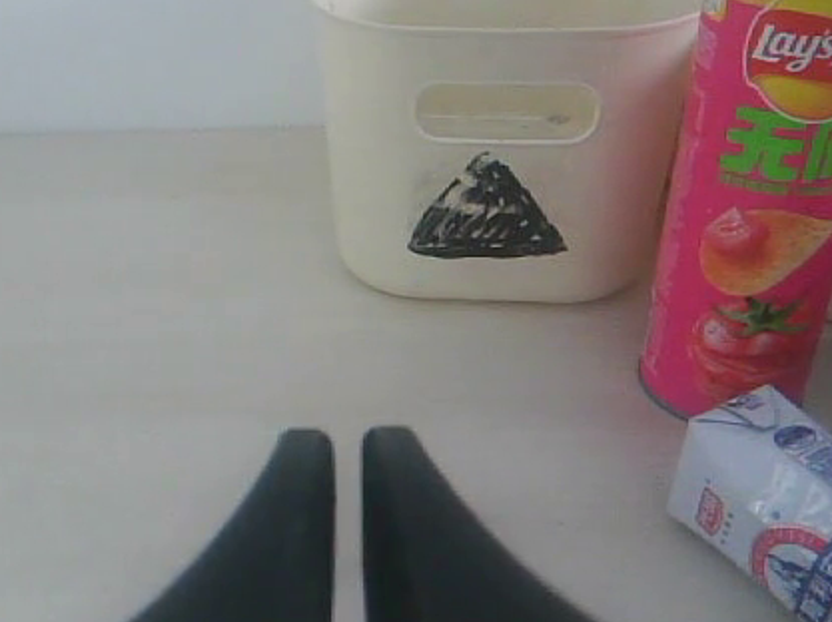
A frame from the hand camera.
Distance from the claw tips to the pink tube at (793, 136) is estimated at 28.1 centimeters.
